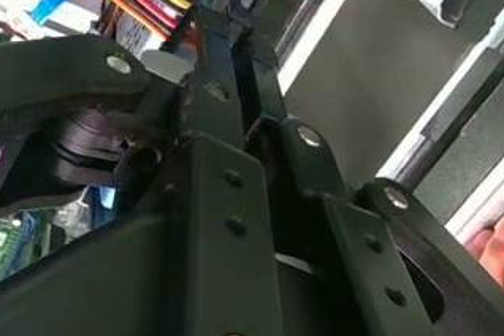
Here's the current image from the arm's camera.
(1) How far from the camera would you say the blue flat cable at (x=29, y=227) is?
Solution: 37.7 cm or so.
